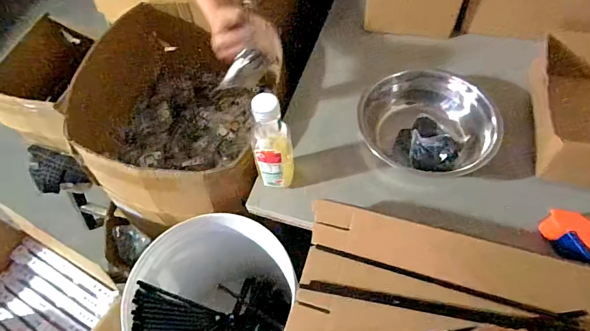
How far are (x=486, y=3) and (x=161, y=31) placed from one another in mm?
889

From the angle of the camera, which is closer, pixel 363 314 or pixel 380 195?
pixel 363 314

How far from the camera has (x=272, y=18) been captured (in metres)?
0.915

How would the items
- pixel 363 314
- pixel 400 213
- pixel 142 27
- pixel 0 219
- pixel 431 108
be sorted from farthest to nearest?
pixel 142 27 → pixel 0 219 → pixel 431 108 → pixel 400 213 → pixel 363 314

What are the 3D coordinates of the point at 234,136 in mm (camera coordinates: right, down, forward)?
(-159, -76, 1015)

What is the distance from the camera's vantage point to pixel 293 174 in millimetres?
711

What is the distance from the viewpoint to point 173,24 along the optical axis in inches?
39.56

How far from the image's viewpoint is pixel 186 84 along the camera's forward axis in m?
1.070

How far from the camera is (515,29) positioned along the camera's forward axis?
1021mm

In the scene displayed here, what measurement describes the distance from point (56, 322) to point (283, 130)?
66.8 cm

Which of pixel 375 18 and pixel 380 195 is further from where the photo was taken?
pixel 375 18

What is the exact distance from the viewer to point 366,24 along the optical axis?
928mm

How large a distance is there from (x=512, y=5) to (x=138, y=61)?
3.254ft

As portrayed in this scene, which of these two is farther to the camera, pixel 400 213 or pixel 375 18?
pixel 375 18

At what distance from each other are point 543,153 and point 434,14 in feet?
1.292

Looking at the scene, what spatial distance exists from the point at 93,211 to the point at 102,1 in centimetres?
73.5

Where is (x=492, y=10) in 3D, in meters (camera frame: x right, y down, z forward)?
(0.549, -0.431, 1.076)

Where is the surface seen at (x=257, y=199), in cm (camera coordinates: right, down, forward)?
(-7.0, 6.4, 73.1)

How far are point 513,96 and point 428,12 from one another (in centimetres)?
26.4

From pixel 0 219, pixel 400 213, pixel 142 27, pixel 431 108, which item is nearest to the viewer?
pixel 400 213

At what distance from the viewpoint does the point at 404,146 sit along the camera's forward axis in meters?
0.705

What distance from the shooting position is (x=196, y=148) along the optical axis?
3.291 feet

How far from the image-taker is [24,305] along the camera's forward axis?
86.1cm
